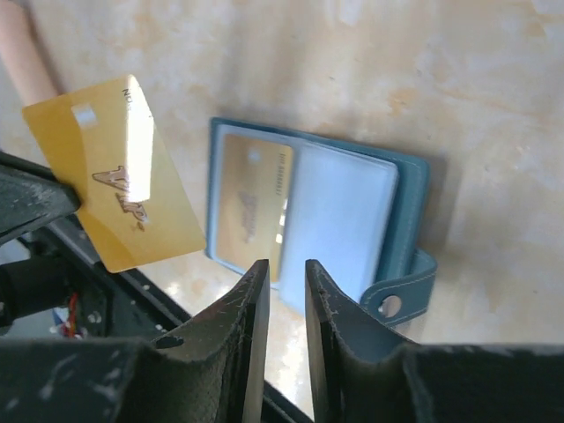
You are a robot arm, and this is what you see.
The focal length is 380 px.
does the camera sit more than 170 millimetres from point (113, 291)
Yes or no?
Yes

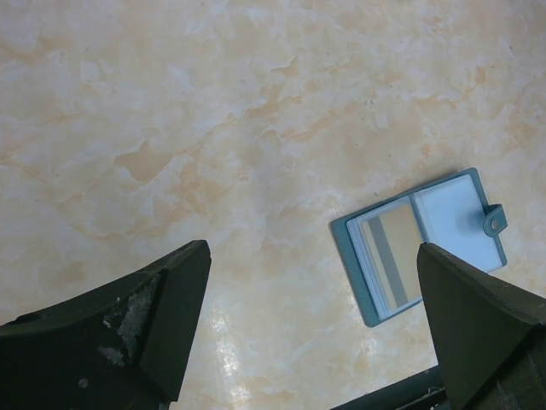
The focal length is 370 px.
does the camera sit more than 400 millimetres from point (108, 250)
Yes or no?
No

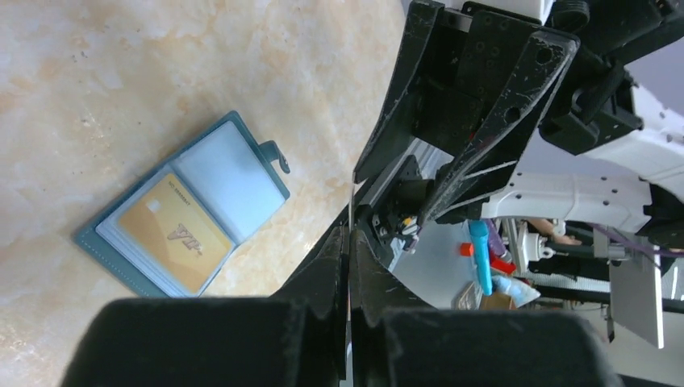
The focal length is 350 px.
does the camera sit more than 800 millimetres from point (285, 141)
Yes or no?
No

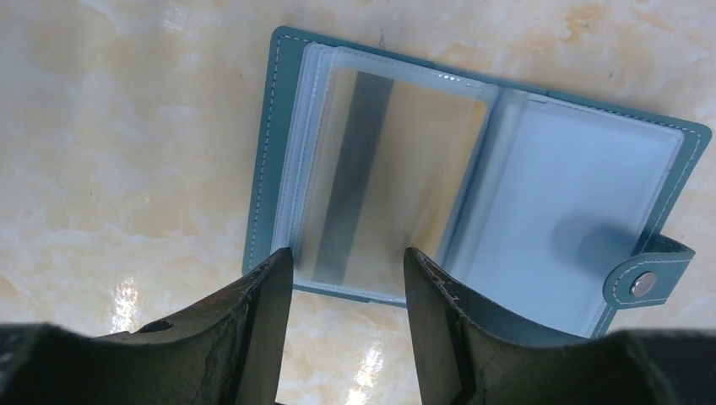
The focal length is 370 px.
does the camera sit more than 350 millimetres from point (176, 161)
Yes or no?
No

